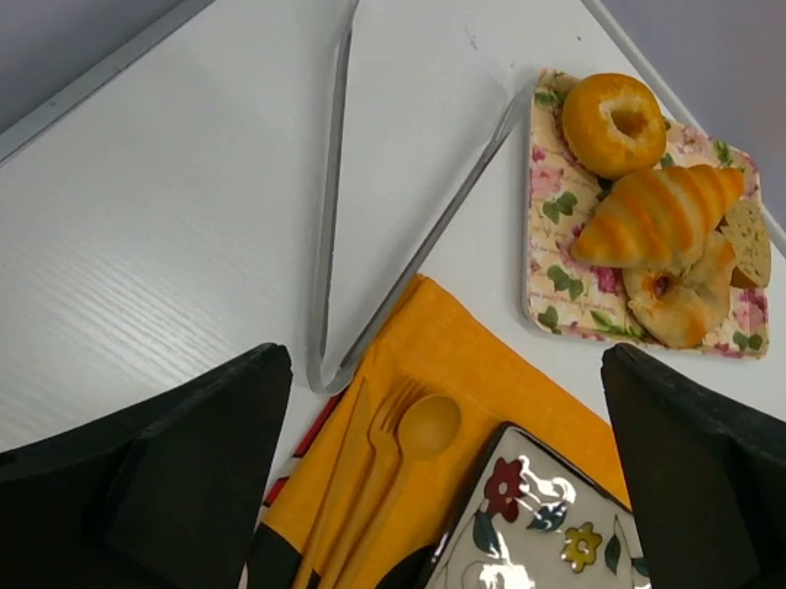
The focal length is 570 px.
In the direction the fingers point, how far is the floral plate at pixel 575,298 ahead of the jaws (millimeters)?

193 millimeters.

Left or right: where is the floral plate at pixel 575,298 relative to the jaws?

For the floral plate at pixel 575,298, it's right.

